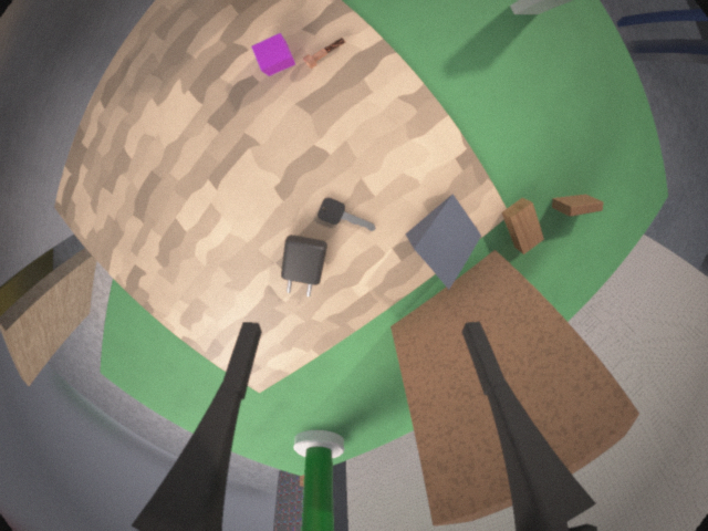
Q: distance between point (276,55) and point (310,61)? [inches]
about 1.0 inches

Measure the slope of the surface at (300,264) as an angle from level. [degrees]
about 0 deg

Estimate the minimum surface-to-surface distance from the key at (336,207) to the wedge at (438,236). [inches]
about 1.1 inches

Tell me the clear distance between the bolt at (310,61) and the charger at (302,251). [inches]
about 5.5 inches

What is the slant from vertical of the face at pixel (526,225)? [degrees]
about 90 deg

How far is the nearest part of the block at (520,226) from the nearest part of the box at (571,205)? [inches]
about 1.3 inches

